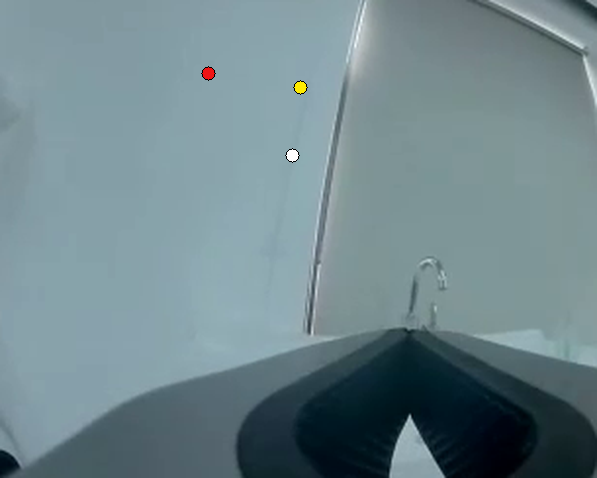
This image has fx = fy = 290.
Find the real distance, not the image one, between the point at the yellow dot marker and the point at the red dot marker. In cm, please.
28.7 cm
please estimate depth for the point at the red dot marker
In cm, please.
85.1 cm
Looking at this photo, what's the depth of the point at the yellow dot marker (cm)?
84.7 cm
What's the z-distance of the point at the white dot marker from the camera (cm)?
81.8 cm
